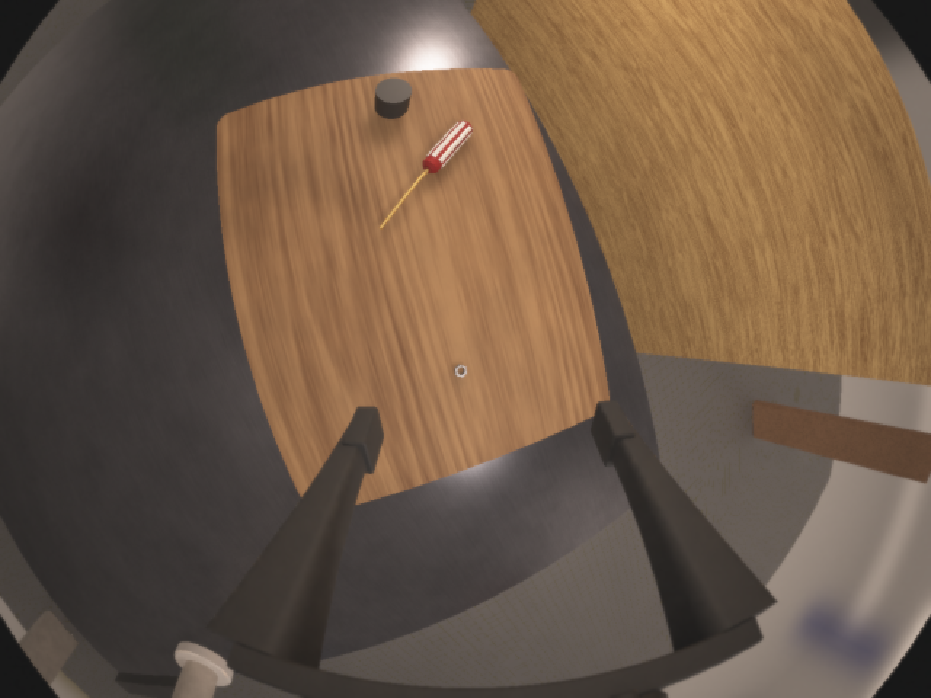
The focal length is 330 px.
(1) For alignment with the screwdriver, would you move the gripper left or right?
Solution: Left
(2) Would you say the cap is left or right of the gripper?
Solution: Left
(3) Up or down, in the image from the gripper's camera, to point the fingers at the cap?
Solution: Up
(4) fingertips to pixel (x=115, y=371) under 19 cm? Yes or no?
Solution: No
